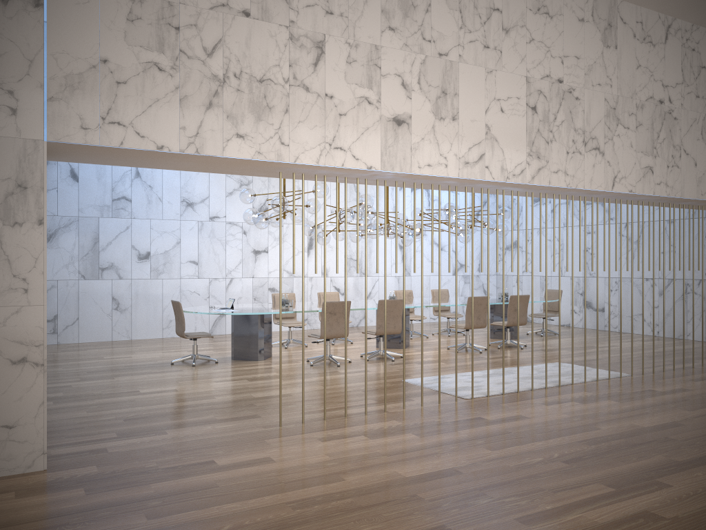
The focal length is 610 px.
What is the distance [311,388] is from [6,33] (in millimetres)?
4971

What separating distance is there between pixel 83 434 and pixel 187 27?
375 centimetres

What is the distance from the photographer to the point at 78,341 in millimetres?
12091

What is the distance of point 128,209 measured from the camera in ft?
41.2

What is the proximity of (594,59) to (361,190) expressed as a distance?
8.14 metres

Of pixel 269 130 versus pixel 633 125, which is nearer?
pixel 269 130

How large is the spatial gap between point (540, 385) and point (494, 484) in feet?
12.1

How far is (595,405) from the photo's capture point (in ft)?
22.2

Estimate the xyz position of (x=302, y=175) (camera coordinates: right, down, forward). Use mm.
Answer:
(-498, -877, 6006)

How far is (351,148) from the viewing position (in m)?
5.96

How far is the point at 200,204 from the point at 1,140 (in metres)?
8.83

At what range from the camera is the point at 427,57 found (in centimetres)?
641

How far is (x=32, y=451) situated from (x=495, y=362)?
6.93 m

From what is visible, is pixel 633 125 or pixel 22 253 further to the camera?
pixel 633 125

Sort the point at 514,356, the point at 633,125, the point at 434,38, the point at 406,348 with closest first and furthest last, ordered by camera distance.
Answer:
the point at 434,38 < the point at 633,125 < the point at 514,356 < the point at 406,348

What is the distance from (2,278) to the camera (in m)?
4.50

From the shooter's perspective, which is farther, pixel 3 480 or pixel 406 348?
pixel 406 348

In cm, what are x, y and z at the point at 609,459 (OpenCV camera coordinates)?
(205, 156, 490)

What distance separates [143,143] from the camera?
4995 millimetres

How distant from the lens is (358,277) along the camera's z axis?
15.3 meters

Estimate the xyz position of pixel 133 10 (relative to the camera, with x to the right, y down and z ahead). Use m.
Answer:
(-1.78, -2.06, 4.95)

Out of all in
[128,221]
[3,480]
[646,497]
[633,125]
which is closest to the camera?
[646,497]

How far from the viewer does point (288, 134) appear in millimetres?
5633
